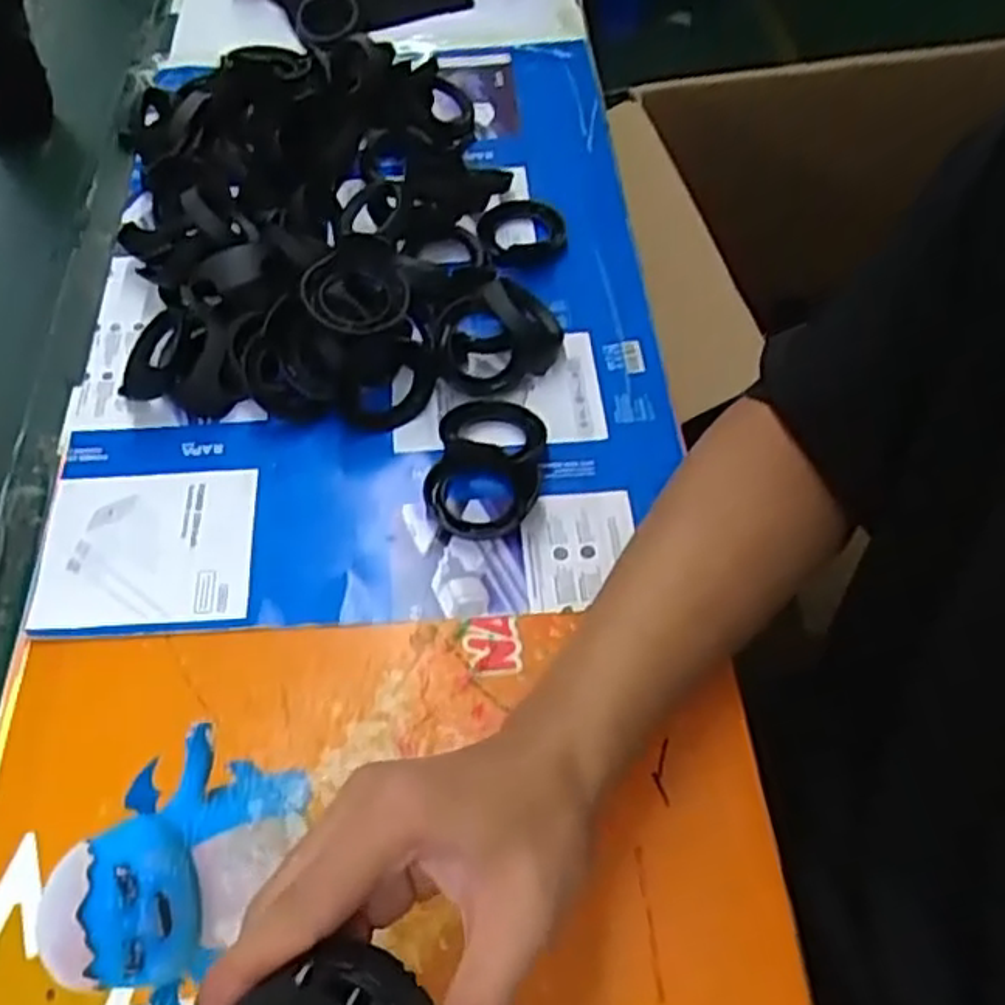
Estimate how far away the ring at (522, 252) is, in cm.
63.3
